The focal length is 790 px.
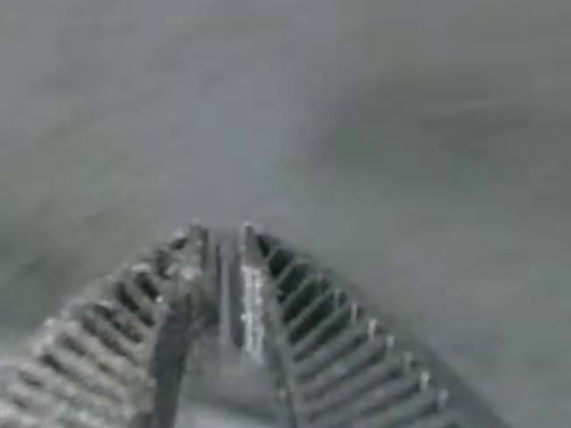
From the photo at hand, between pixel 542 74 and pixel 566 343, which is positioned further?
pixel 566 343

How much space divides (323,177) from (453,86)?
0.096ft

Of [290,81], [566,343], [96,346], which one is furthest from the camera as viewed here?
[566,343]

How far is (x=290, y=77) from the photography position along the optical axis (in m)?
0.14

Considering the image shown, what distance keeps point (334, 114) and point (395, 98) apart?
0.01 m

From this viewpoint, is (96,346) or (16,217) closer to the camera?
(96,346)

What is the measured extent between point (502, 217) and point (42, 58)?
91 mm

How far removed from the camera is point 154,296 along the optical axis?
4.46 inches

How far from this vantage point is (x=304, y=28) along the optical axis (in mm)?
139

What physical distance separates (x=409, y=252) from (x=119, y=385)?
76mm

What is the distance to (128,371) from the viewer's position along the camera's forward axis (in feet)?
0.32

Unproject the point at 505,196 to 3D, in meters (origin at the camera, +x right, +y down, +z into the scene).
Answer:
(0.042, -0.003, 0.152)

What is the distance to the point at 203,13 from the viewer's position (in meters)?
0.14

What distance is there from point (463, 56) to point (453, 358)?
62mm

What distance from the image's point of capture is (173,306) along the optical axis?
0.11m

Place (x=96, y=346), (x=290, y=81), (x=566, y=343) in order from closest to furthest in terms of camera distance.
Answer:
(x=96, y=346) < (x=290, y=81) < (x=566, y=343)

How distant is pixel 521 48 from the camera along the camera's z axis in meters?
0.14

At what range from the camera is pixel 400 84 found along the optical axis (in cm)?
14.4

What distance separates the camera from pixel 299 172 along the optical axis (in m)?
0.15

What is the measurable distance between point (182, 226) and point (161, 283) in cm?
4.0

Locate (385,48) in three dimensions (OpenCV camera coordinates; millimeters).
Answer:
(18, -30, 141)

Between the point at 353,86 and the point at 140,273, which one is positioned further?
the point at 353,86

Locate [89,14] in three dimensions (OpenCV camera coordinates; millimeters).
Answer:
(-35, -35, 138)
